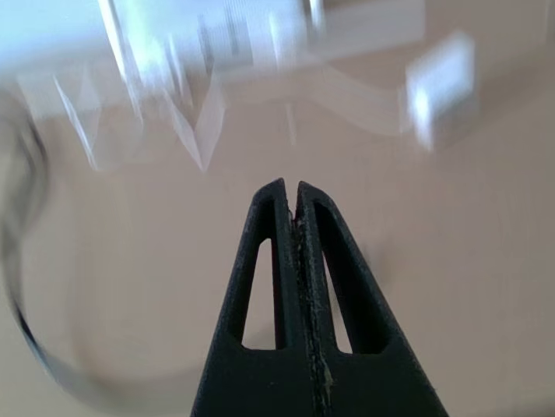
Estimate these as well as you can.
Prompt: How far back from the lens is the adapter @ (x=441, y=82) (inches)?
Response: 19.3

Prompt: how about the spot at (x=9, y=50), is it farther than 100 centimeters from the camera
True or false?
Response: false

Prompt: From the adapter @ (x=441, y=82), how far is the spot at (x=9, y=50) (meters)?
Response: 0.524

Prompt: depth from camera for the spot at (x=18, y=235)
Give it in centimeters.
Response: 44.2

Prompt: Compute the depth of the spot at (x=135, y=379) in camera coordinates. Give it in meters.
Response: 0.349

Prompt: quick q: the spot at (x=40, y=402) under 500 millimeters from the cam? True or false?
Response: true

